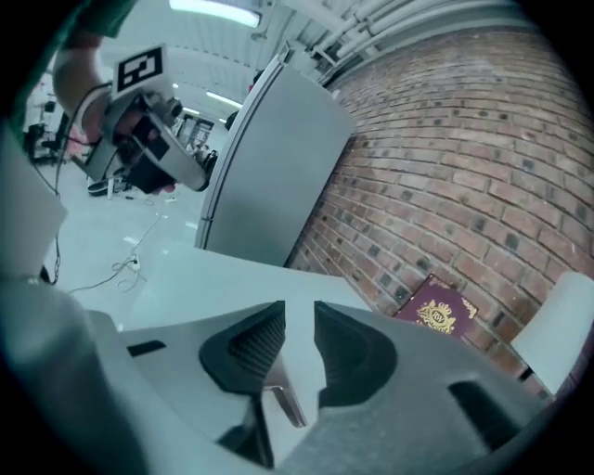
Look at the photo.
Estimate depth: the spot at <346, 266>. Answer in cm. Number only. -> 57.3
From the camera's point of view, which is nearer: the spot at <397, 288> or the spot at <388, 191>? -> spot at <397, 288>
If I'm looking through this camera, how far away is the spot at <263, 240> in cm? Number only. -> 76.7
